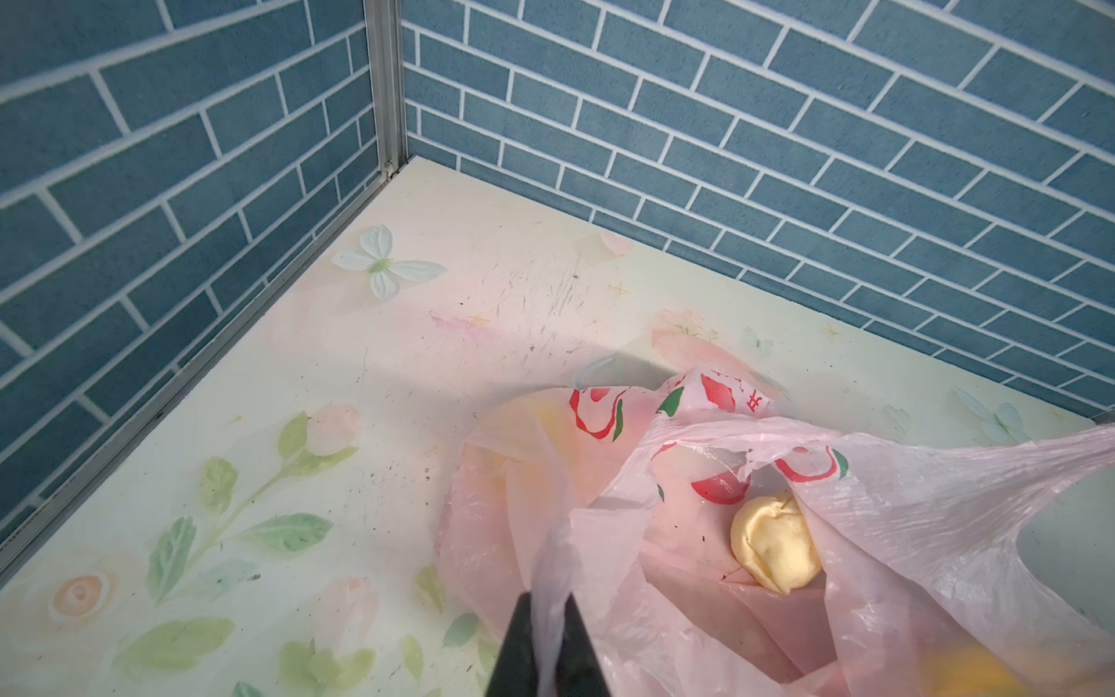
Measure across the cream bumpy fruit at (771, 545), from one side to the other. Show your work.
Physical size ≈ 5.5 cm
Edges: (737, 559), (808, 532)
Size in pixels = √((808 - 737)² + (559 - 532)²) = 76 px
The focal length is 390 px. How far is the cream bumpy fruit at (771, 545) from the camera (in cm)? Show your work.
Distance = focal length · physical size / size in pixels = 390 · 5.5 / 76 = 28.2 cm
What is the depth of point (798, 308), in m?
0.588
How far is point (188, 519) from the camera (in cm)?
27.1
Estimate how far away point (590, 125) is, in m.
0.520
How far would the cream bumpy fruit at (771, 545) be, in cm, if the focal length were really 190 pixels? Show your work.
Distance = focal length · physical size / size in pixels = 190 · 5.5 / 76 = 13.8 cm
